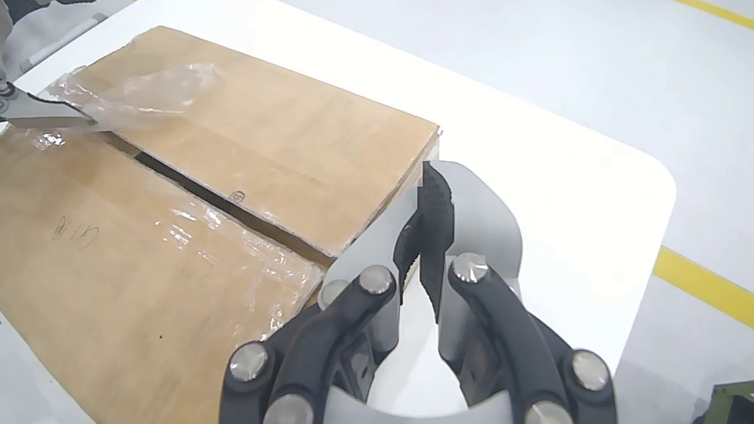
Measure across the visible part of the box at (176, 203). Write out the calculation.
True span ≈ 24.4 cm
Opposite edges: (57, 380), (270, 65)
Span in the image = √((270 − 57)² + (380 − 65)²) = 380 px
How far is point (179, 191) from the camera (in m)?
0.217
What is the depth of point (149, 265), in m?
0.194
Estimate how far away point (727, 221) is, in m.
1.024
